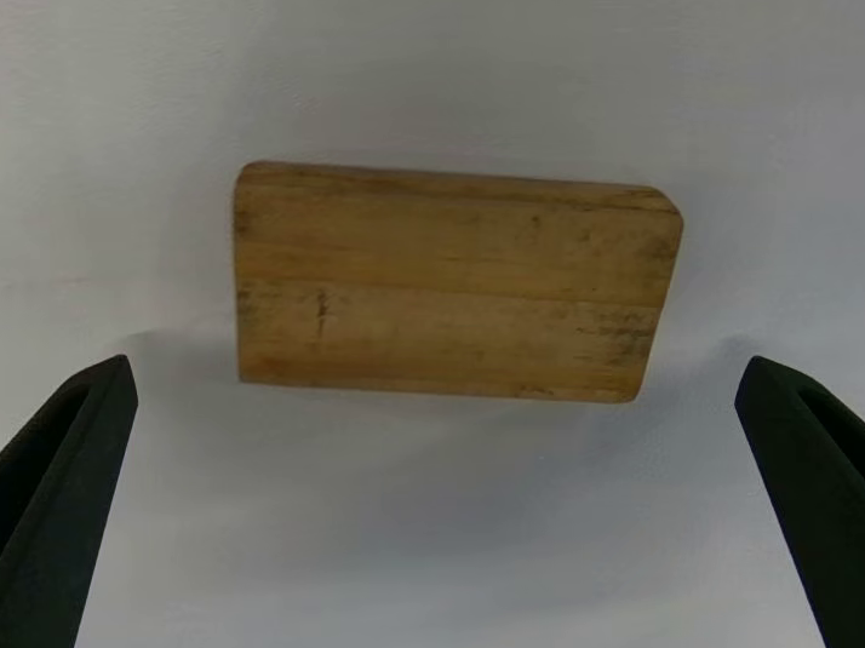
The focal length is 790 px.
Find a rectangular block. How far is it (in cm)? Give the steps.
Pixel: (451, 280)
Edge pixels: (233, 271), (665, 298)
Size in pixels = √((665 - 233)² + (298 - 271)²) = 433 px
Physical size ≈ 6.2 cm
Distance from the camera = focal length · physical size / size in pixels = 790 · 6.2 / 433 = 11.3 cm
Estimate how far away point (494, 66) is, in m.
0.12
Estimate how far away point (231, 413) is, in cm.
15.0
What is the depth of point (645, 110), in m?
0.12
